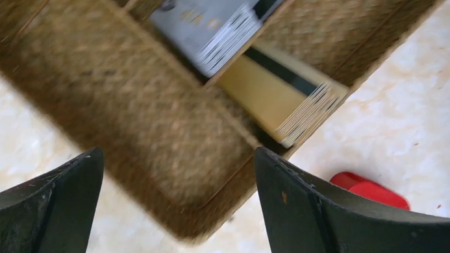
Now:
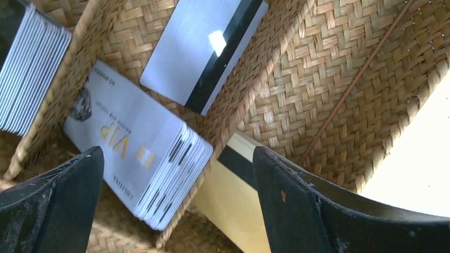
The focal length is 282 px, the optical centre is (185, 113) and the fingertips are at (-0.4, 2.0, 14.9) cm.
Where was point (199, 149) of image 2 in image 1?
[251, 22]
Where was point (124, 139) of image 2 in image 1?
[199, 16]
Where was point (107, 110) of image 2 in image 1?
[188, 3]
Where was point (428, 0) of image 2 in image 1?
out of view
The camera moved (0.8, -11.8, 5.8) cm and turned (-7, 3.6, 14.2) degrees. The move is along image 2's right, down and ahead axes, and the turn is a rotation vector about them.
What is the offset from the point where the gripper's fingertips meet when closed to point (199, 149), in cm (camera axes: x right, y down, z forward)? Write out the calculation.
In image 1: (251, 22)
Lens distortion: small
Without the rotation = (251, 22) rotated by (7, -3.6, -14.2) degrees = (206, -28)
Shift in y = -28 - 149 = -177 px
Pixels from centre = -28 - 113 = -141 px
Depth = (focal length * move down - pixels from centre * move ahead) / shift = (282 * (-11.8) - (-141) * 5.8) / (-177) = (-3327.6 - (-817.8)) / (-177) = -2509.8 / (-177) = 14.2 cm
Right of the camera = (x - centre x) * depth / focal length = (199 - 185) * 14.2 / 282 = 0.7 cm
Down from the camera = (y - centre y) * depth / focal length = (149 - 113) * 14.2 / 282 = 1.8 cm
From the fingertips = (right, down, depth) - fingertips = (0.7, 1.8, 14.2) - (-0.4, 2.0, 14.9) = (1.1, -0.2, -0.7) cm
Between the fingers? yes
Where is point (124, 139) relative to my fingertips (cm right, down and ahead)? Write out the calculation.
In image 1: (199, 16)
Lens distortion: small
Without the rotation = (199, 16) rotated by (7, -3.6, -14.2) degrees = (152, -23)
Shift in y = -23 - 139 = -162 px
Pixels from centre = -23 - 113 = -136 px
Depth = (focal length * move down - pixels from centre * move ahead) / shift = (282 * (-11.8) - (-136) * 5.8) / (-162) = (-3327.6 - (-788.8)) / (-162) = -2538.8 / (-162) = 15.7 cm
Right of the camera = (x - centre x) * depth / focal length = (124 - 185) * 15.7 / 282 = -3.4 cm
Down from the camera = (y - centre y) * depth / focal length = (139 - 113) * 15.7 / 282 = 1.4 cm
From the fingertips = (right, down, depth) - fingertips = (-3.4, 1.4, 15.7) - (-0.4, 2.0, 14.9) = (-3.0, -0.6, 0.8) cm
Between the fingers? maybe
